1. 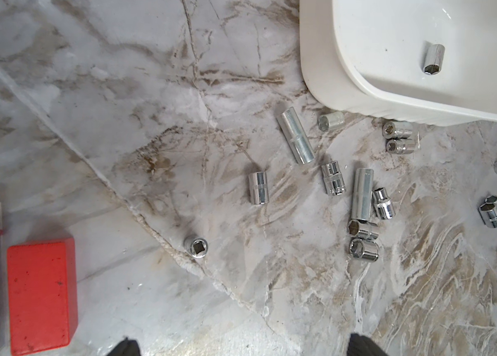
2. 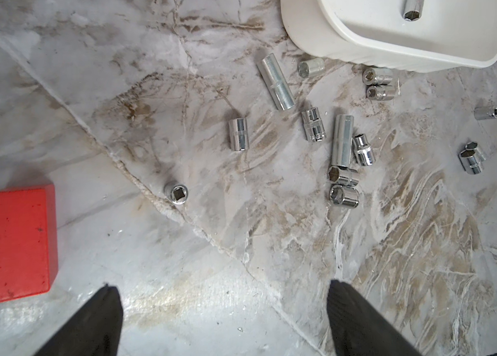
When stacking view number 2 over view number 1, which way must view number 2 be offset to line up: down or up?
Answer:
Down
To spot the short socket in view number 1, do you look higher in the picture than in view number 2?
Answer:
No
